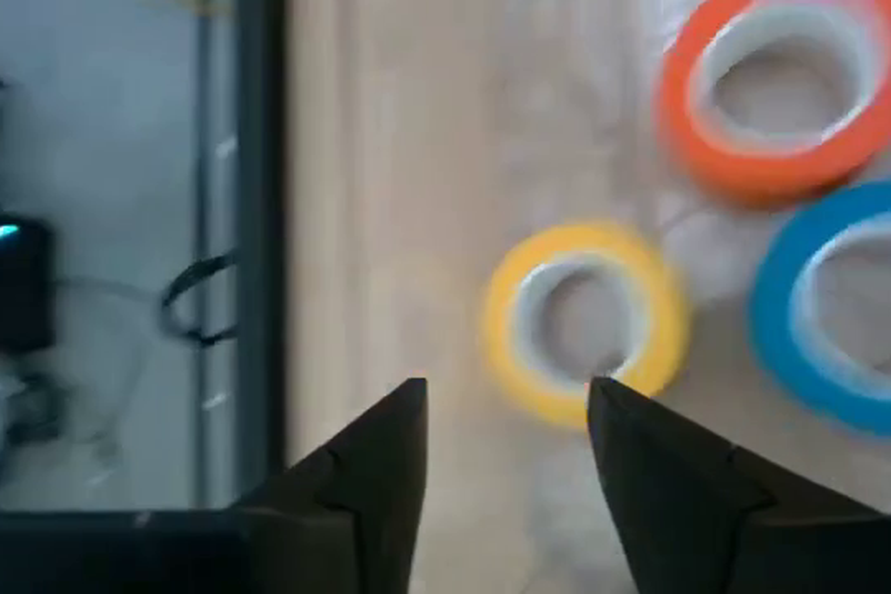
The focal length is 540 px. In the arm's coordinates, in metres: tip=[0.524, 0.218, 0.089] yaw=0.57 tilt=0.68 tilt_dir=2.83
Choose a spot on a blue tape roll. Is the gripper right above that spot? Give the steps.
Blue tape roll: pixel (880, 306)
Where the gripper would land: (567, 392)
Offset right in the picture: about 0.079 m
Offset up in the picture: about 0.022 m
Picture right, in the arm's axes = (cos(yaw), sin(yaw)) = (cos(0.57), sin(0.57)) = (0.842, 0.540)
Picture up, in the arm's axes = (-sin(yaw), cos(yaw)) = (-0.540, 0.842)
Move = offset right * picture right + offset up * picture up = 0.079 * (0.842, 0.540) + 0.022 * (-0.540, 0.842) = (0.055, 0.061) m
Goal = tip + move = (0.524, 0.218) + (0.055, 0.061) = (0.579, 0.279) m
Distance to move = sqrt(0.055^2 + 0.061^2) = 0.082 m
Lined up (within 0.02 m)? 0.082 >= 0.02, so no
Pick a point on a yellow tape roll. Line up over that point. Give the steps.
Yellow tape roll: pixel (586, 319)
Where the gripper would land: (567, 392)
Offset right in the picture: about 0.000 m
Offset up in the picture: about 0.024 m
Picture right, in the arm's axes = (cos(yaw), sin(yaw)) = (cos(0.57), sin(0.57)) = (0.842, 0.540)
Picture up, in the arm's axes = (-sin(yaw), cos(yaw)) = (-0.540, 0.842)
Move = offset right * picture right + offset up * picture up = 0.000 * (0.842, 0.540) + 0.024 * (-0.540, 0.842) = (-0.013, 0.020) m
Goal = tip + move = (0.524, 0.218) + (-0.013, 0.020) = (0.511, 0.238) m
Distance to move = sqrt((-0.013)^2 + 0.020^2) = 0.024 m
Lined up already (within 0.02 m)? 0.024 >= 0.02, so no
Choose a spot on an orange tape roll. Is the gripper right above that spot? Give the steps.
Orange tape roll: pixel (791, 81)
Where the gripper would land: (567, 392)
Offset right in the picture: about 0.064 m
Offset up in the picture: about 0.089 m
Picture right, in the arm's axes = (cos(yaw), sin(yaw)) = (cos(0.57), sin(0.57)) = (0.842, 0.540)
Picture up, in the arm's axes = (-sin(yaw), cos(yaw)) = (-0.540, 0.842)
Move = offset right * picture right + offset up * picture up = 0.064 * (0.842, 0.540) + 0.089 * (-0.540, 0.842) = (0.006, 0.109) m
Goal = tip + move = (0.524, 0.218) + (0.006, 0.109) = (0.530, 0.327) m
Distance to move = sqrt(0.006^2 + 0.109^2) = 0.109 m
Lined up (within 0.02 m)? 0.109 >= 0.02, so no
